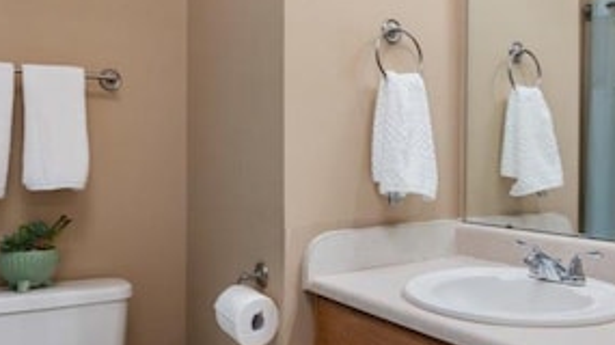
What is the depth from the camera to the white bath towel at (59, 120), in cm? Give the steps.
Edges: (55, 64), (55, 191)
Actual span across the view ≈ 37.0 cm
Span in pixels = 191 - 64 = 127 px
Focal length ≈ 610 px
Distance from the camera = focal length · actual span / span in pixels = 610 · 37.0 / 127 = 177.7 cm
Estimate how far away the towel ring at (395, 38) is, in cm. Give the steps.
Edges: (386, 19), (385, 75)
Actual span across the view ≈ 15.9 cm
Span in pixels = √((386 - 385)² + (75 - 19)²) = 56 px
Distance from the camera = focal length · actual span / span in pixels = 610 · 15.9 / 56 = 173.2 cm
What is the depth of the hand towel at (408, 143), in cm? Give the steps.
Edges: (404, 72), (404, 197)
Actual span across the view ≈ 33.9 cm
Span in pixels = 197 - 72 = 125 px
Distance from the camera = focal length · actual span / span in pixels = 610 · 33.9 / 125 = 165.4 cm
